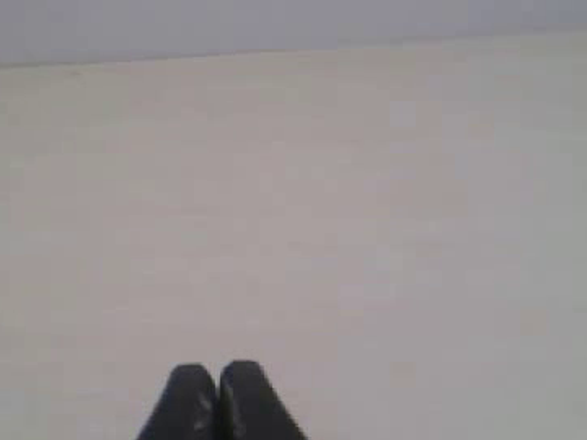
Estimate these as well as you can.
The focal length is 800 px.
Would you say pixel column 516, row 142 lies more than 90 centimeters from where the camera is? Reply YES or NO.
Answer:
NO
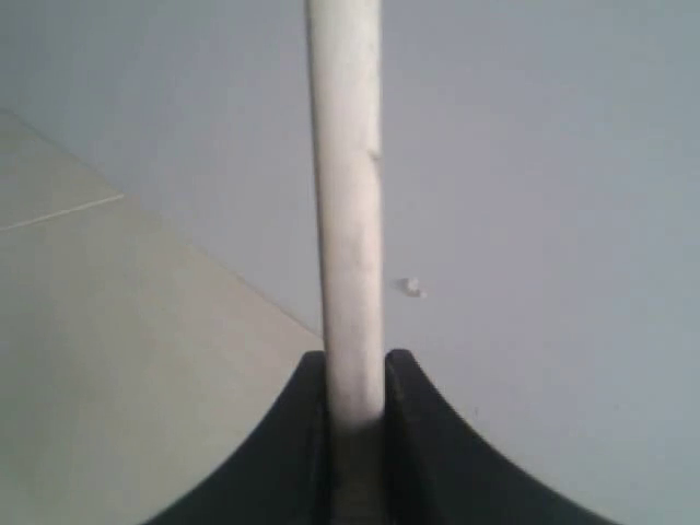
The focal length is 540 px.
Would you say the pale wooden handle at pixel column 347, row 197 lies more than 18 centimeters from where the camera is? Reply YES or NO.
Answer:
NO
